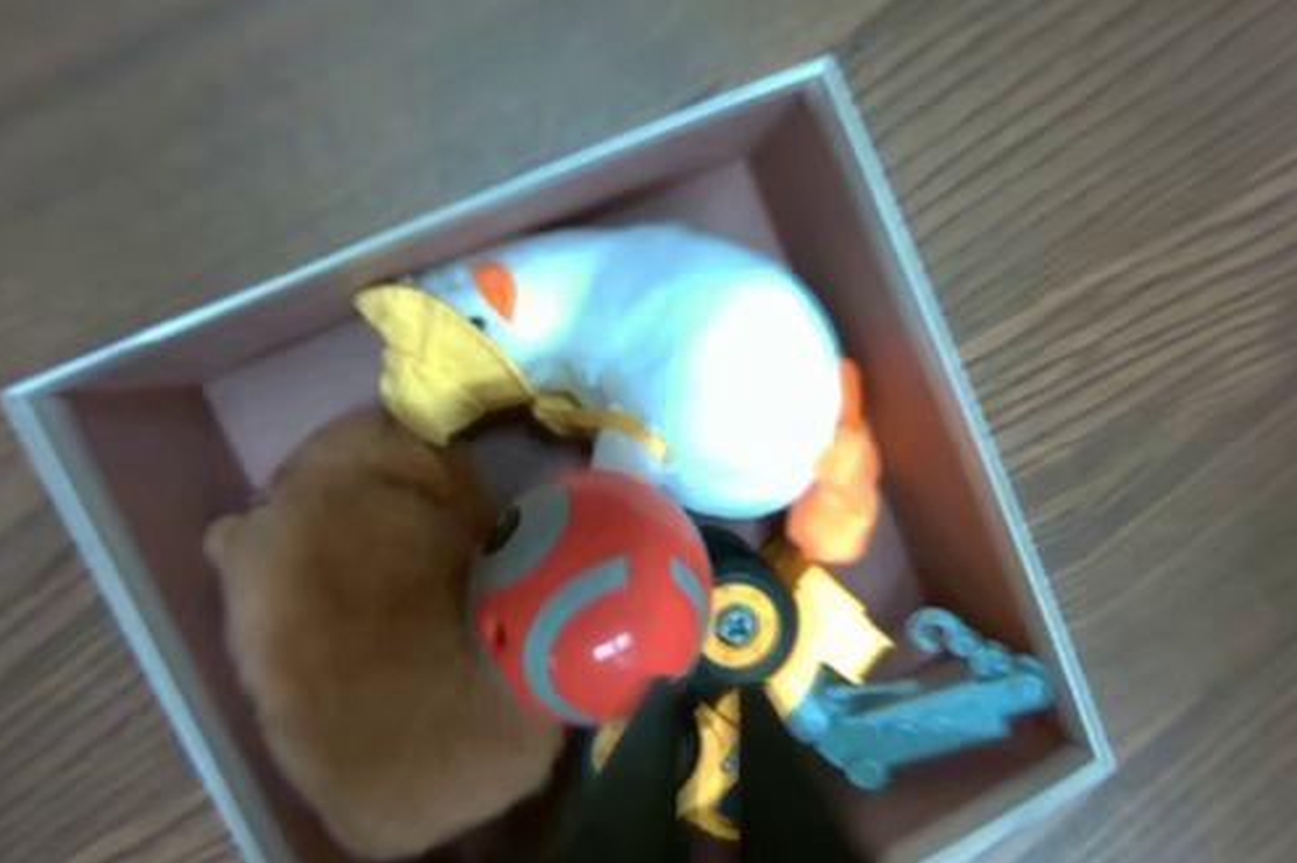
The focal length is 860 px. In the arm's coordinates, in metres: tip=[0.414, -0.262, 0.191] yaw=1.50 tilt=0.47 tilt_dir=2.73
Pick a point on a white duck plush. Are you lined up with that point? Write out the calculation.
White duck plush: pixel (645, 319)
Where the gripper would land: (638, 564)
Error right in the image ≈ 0.005 m
Error up in the image ≈ 0.055 m
Image right, in the arm's axes = (cos(yaw), sin(yaw)) = (cos(1.50), sin(1.50)) = (0.071, 0.997)
Image up, in the arm's axes = (-sin(yaw), cos(yaw)) = (-0.997, 0.071)
Move = error right · image right + error up · image up = 0.005 · (0.071, 0.997) + 0.055 · (-0.997, 0.071) = (-0.054, 0.009) m
Target = tip + move = (0.414, -0.262) + (-0.054, 0.009) = (0.360, -0.253) m
Distance to move = √((-0.054)² + 0.009²) = 0.055 m
Lined up (within 0.02 m)? 0.055 ≥ 0.02, so no
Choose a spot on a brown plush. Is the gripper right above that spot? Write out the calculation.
Brown plush: pixel (406, 743)
Where the gripper would land: (638, 564)
Error right in the image ≈ -0.052 m
Error up in the image ≈ -0.046 m
Image right, in the arm's axes = (cos(yaw), sin(yaw)) = (cos(1.50), sin(1.50)) = (0.071, 0.997)
Image up, in the arm's axes = (-sin(yaw), cos(yaw)) = (-0.997, 0.071)
Move = error right · image right + error up · image up = -0.052 · (0.071, 0.997) + (-0.046) · (-0.997, 0.071) = (0.042, -0.055) m
Target = tip + move = (0.414, -0.262) + (0.042, -0.055) = (0.456, -0.317) m
Distance to move = √(0.042² + (-0.055)²) = 0.069 m
Lined up (within 0.02 m)? 0.069 ≥ 0.02, so no
